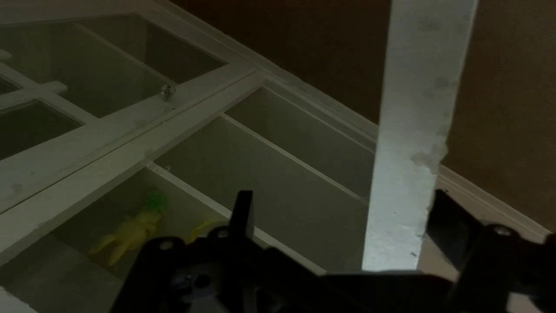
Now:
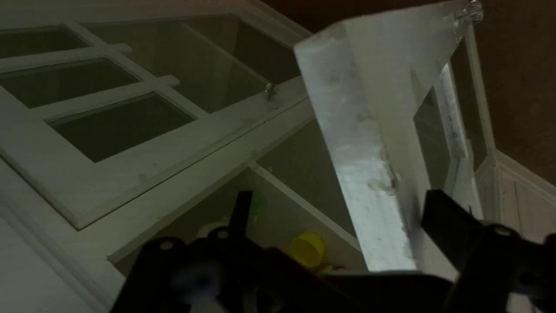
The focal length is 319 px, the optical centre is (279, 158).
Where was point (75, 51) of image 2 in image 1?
out of view
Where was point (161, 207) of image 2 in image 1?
[40, 214]
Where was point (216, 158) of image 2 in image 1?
[106, 161]
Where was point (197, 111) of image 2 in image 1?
[85, 116]
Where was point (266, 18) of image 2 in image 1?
[172, 17]
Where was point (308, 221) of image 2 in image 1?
[205, 212]
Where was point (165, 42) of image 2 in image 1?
[53, 46]
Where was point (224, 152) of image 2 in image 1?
[114, 155]
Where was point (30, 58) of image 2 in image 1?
out of view
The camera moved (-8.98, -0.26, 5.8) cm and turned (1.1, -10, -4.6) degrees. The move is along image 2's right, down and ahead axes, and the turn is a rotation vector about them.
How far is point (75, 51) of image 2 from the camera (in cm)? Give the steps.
Match in image 1: out of view, so can't triangulate
Depth ~ 57.9 cm
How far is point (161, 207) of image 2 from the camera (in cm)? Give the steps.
Match in image 1: (40, 214)
Lens distortion: small
Without the rotation = (40, 214) rotated by (-1.1, 10, 4.6) degrees = (114, 199)
Shift in x = 114 - 161 = -47 px
Pixels from centre = 114 - 279 = -165 px
Depth = (focal length * move right - pixels from centre * move ahead) / shift = (319 * (-8.98) - (-165) * 5.8) / (-47) = (-2864.62 - (-957)) / (-47) = -1907.62 / (-47) = 40.6 cm
